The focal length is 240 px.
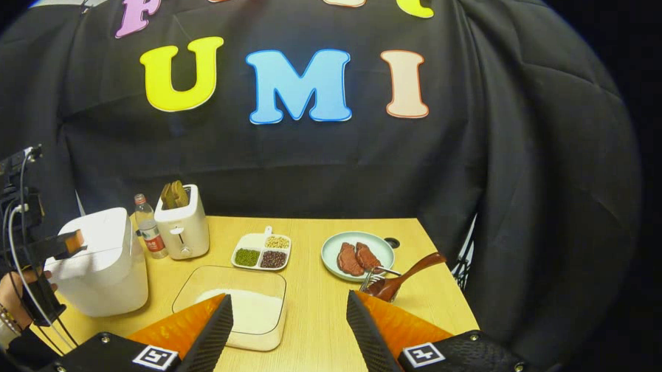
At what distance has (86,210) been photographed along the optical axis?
641 mm

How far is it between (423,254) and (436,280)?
119 millimetres

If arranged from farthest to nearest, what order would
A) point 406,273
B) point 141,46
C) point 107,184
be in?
point 107,184 → point 141,46 → point 406,273

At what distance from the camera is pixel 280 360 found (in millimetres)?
323

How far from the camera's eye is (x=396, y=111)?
82.7 cm

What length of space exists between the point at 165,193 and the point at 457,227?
109.6cm

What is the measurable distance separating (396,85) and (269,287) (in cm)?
84.1

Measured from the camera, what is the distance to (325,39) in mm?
698

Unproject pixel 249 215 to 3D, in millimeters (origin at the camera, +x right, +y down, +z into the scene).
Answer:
(-320, 133, 894)

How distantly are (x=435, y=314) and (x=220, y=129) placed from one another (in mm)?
903

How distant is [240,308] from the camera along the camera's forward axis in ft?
1.406

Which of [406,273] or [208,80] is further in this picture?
[208,80]

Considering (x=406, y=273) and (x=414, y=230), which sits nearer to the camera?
(x=406, y=273)

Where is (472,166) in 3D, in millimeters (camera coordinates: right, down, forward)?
(597, -99, 870)

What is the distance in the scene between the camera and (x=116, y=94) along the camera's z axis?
58.0 cm

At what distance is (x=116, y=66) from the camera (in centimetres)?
53.0

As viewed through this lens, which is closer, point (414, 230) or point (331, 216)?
point (414, 230)

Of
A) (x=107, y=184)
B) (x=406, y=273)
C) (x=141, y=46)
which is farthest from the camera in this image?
(x=107, y=184)

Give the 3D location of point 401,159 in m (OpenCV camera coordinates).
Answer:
(0.275, -0.115, 0.892)

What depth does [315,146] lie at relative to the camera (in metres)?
0.836

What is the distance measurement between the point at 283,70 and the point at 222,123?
299mm

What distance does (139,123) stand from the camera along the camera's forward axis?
0.660 meters

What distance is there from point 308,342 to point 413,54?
1.055 metres
